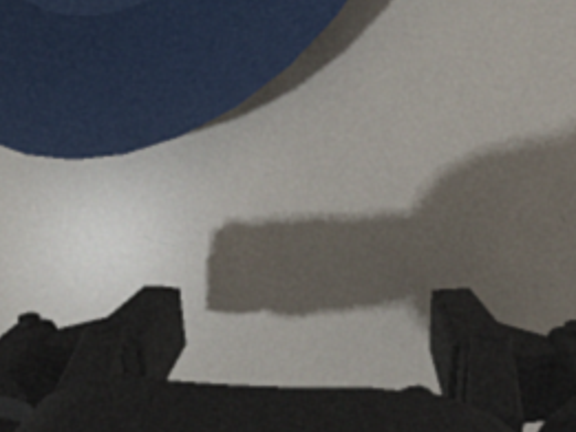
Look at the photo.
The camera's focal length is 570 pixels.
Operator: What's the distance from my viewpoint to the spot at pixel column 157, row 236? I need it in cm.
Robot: 13.9 cm from the camera.
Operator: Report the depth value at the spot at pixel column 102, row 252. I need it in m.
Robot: Estimated at 0.143 m.
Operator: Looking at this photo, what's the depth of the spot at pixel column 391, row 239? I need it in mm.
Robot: It's roughly 128 mm from the lens.
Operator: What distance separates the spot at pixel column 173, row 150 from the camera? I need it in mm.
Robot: About 135 mm from the camera.
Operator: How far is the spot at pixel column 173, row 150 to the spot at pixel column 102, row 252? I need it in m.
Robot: The distance is about 0.034 m.
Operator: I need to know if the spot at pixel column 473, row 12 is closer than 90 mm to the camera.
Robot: No.
